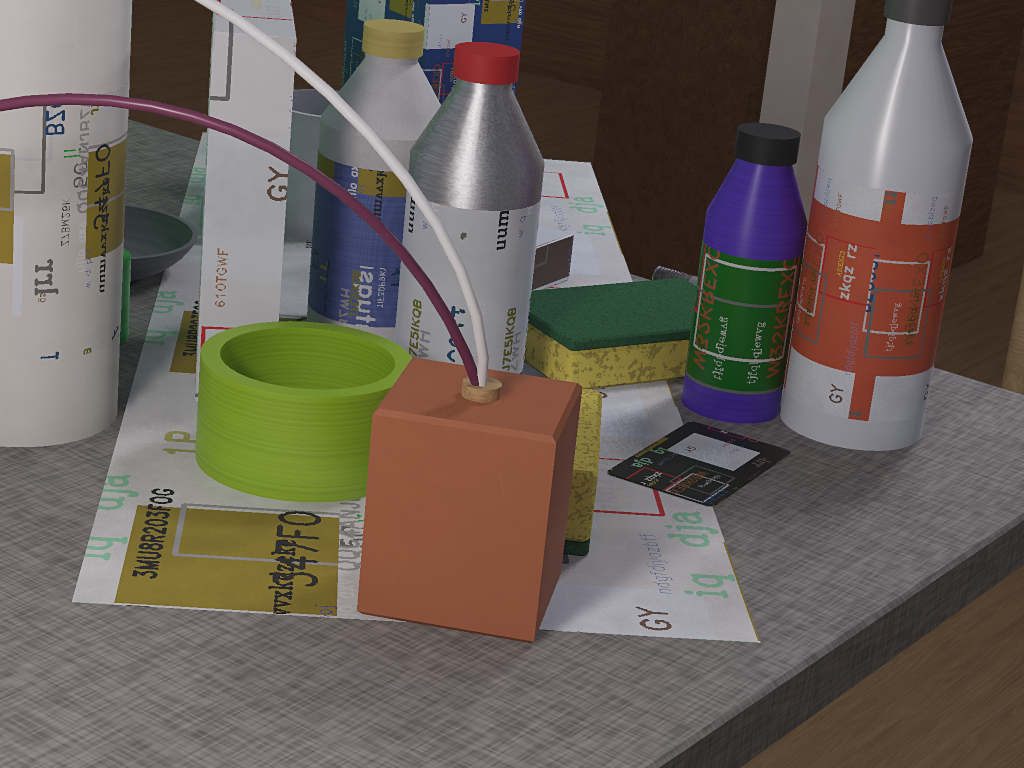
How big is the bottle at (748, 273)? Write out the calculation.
Physical size ≈ 14.4 cm
Edges: (727, 421), (770, 124)
Apparent size = √((770 − 727)² + (421 − 124)²) = 300 px
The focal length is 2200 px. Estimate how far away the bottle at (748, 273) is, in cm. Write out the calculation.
Distance from the camera = focal length × physical size ÷ apparent size = 2200 × 14.4 ÷ 300 = 105.6 cm
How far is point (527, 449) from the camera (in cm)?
80.1
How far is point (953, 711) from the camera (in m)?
2.264
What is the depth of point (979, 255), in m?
3.828
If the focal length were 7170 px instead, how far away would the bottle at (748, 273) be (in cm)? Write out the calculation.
Distance from the camera = focal length × physical size ÷ apparent size = 7170 × 14.4 ÷ 300 = 344.2 cm
